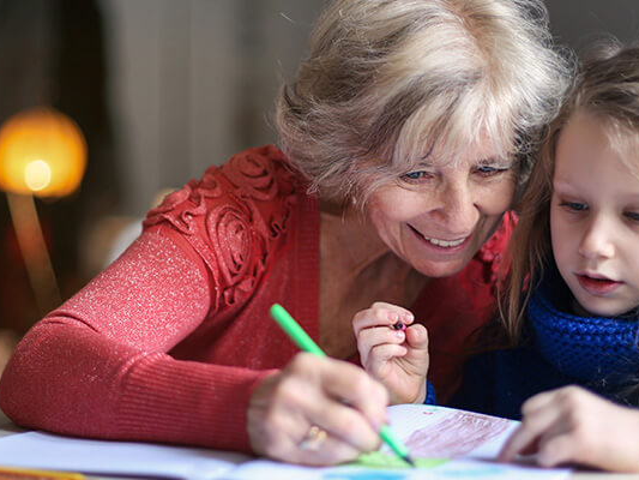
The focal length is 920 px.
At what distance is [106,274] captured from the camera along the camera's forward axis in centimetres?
115

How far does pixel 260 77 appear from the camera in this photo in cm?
451

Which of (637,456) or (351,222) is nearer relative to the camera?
(637,456)

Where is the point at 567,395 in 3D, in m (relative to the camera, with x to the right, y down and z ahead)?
(0.21, 0.13, 0.78)

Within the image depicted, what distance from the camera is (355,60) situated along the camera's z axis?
1.20 metres

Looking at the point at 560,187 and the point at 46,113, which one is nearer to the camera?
the point at 560,187

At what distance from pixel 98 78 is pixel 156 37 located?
35cm

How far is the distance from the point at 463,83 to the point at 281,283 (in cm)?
41

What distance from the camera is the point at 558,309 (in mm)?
1152

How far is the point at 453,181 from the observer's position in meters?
1.16

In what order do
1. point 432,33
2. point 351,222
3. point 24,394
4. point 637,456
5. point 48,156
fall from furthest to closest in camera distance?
point 48,156, point 351,222, point 432,33, point 24,394, point 637,456

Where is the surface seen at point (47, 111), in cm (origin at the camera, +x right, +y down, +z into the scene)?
(-129, -61, 434)

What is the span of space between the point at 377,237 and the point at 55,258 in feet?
10.8

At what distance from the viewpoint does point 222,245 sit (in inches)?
49.1

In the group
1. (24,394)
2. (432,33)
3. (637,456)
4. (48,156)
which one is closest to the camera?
(637,456)

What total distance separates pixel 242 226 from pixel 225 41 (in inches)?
134

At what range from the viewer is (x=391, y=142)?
1179 millimetres

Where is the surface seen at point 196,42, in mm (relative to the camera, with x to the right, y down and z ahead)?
(-610, -975, 4537)

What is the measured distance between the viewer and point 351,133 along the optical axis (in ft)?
4.00

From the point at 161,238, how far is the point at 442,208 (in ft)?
1.22

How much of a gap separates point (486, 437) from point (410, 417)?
4.3 inches

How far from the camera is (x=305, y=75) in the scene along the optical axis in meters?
1.31

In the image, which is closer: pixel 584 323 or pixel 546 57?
pixel 584 323
